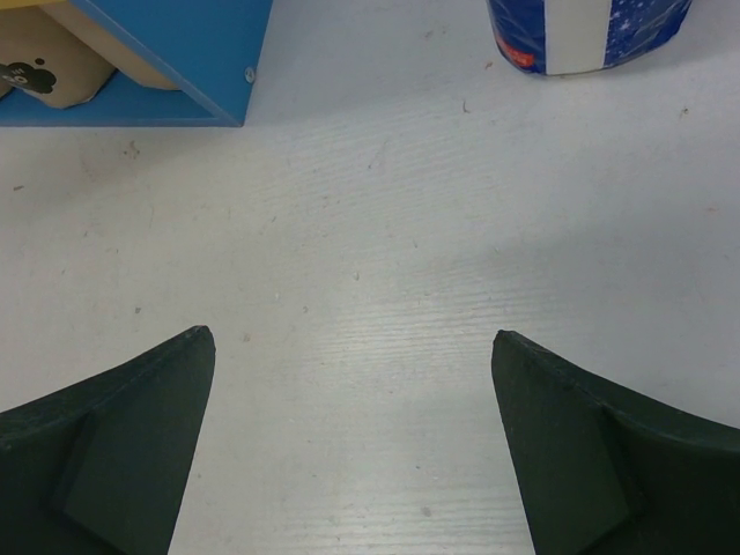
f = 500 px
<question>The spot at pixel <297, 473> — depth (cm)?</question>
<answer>28.5 cm</answer>
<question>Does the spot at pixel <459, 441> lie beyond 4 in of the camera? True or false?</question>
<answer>True</answer>
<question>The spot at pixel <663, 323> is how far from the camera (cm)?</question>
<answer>23.8 cm</answer>
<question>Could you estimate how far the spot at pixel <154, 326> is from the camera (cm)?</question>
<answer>34.1 cm</answer>
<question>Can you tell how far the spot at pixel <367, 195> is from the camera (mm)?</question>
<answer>305 mm</answer>
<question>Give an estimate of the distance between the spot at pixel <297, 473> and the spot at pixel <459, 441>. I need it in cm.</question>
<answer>9.5 cm</answer>
